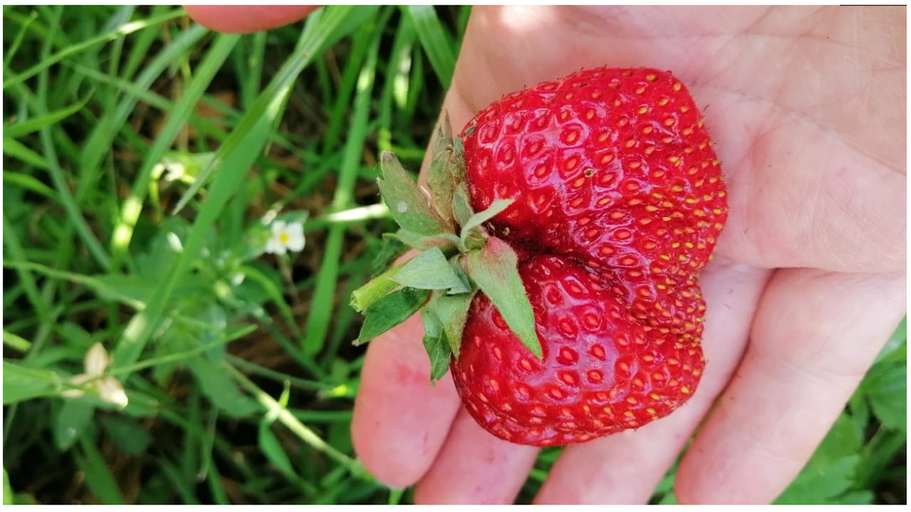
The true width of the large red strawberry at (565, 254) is 0.063 meters.
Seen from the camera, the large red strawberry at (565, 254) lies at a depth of 0.210 meters.
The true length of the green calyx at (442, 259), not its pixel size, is 0.039 meters.
